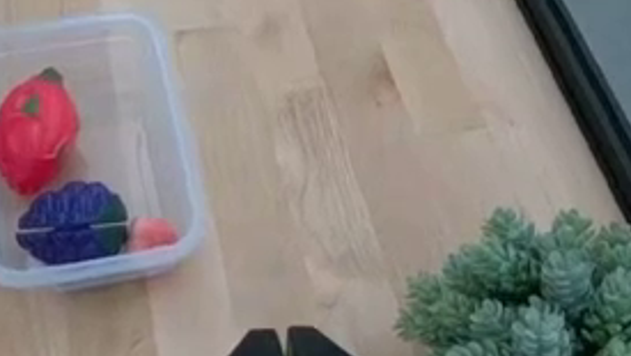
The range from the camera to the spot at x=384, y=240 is 46 centimeters.
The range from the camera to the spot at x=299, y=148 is 48 centimeters.
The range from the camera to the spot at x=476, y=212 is 48 centimeters.
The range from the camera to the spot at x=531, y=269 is 33 centimeters.
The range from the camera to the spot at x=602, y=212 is 49 centimeters.
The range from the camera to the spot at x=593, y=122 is 51 centimeters.
